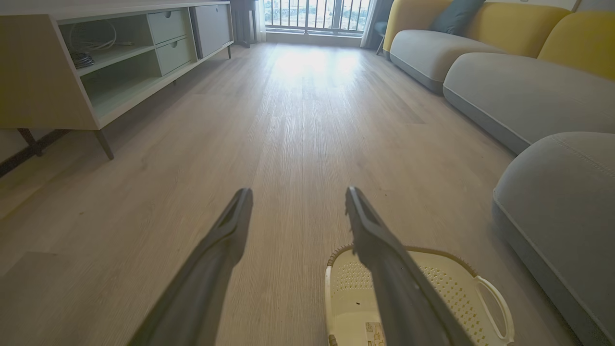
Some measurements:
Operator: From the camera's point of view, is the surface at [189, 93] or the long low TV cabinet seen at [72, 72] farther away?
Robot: surface at [189, 93]
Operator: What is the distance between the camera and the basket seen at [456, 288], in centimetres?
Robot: 47.0
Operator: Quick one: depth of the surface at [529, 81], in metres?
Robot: 1.020
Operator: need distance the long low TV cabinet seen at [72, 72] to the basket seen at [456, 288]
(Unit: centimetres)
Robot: 120.2
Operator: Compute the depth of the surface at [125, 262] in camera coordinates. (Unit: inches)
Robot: 23.8
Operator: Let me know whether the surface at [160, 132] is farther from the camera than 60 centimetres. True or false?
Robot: true
